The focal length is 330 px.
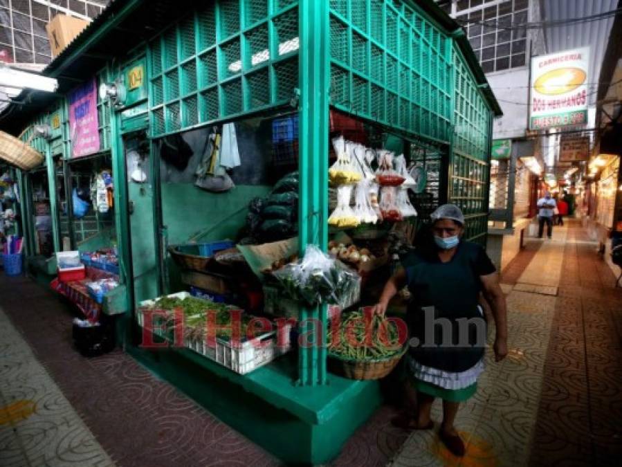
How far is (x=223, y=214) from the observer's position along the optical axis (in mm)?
6223

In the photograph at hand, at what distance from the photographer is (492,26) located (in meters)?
6.66

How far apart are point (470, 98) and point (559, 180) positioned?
36904 millimetres

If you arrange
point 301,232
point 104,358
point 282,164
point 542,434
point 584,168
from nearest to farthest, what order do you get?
point 301,232
point 542,434
point 104,358
point 282,164
point 584,168

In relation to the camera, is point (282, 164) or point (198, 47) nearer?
point (198, 47)

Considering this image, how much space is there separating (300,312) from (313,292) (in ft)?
1.05

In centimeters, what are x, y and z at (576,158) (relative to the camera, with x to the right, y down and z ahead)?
(1295, -364, 1591)

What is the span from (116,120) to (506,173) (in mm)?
12266

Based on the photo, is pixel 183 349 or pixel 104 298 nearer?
pixel 183 349

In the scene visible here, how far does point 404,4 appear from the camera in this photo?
11.4 feet

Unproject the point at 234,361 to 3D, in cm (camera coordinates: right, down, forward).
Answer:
(-65, 110, 280)

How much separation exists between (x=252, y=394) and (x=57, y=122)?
6.48m

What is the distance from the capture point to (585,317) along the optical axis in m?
5.87

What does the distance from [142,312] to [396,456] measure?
3.08 metres

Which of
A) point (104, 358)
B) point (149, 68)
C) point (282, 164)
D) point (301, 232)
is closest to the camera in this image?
point (301, 232)

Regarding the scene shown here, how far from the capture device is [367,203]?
3238 mm

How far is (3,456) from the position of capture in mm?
2787

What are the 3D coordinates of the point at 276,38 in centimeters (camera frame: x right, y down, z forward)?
(-27, -153, 255)

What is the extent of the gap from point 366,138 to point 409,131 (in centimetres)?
102

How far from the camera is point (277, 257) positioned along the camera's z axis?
3.35m

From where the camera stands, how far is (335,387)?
2705 mm

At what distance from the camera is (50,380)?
3967mm
